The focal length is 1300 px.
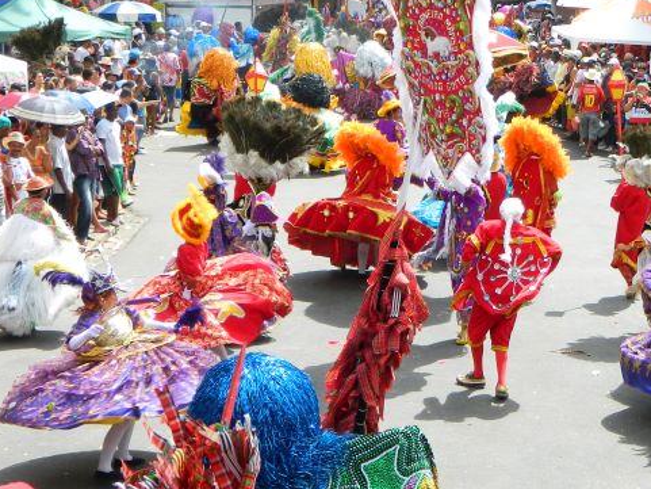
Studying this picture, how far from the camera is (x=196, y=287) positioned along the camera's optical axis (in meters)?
9.72

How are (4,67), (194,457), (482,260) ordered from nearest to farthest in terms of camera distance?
(194,457)
(482,260)
(4,67)

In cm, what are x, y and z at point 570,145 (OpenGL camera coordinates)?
(498, 201, -2624)

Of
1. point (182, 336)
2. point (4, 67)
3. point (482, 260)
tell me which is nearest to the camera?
point (182, 336)

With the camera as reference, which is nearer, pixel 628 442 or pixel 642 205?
pixel 628 442

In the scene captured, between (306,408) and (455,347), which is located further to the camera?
(455,347)

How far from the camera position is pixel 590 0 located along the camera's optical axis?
34.4 metres

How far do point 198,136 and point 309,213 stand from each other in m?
12.5

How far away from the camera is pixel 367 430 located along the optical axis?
6371 millimetres

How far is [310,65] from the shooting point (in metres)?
24.5

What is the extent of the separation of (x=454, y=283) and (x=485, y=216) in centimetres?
134

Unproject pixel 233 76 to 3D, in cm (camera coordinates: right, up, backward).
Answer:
(-164, 301, -2386)

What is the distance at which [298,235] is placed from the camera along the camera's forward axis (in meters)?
14.4

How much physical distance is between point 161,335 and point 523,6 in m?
36.5

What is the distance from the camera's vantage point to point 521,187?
42.4ft

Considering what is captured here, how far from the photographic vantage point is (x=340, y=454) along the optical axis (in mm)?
4329

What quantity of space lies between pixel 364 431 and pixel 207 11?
1295 inches

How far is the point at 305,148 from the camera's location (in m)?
13.5

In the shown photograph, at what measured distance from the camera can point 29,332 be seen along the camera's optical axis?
1210 centimetres

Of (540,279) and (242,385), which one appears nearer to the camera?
(242,385)

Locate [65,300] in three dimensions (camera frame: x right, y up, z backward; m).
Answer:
(-2.39, -0.52, -12.15)

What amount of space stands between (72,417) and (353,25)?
25.9 metres

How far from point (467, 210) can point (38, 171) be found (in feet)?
16.5
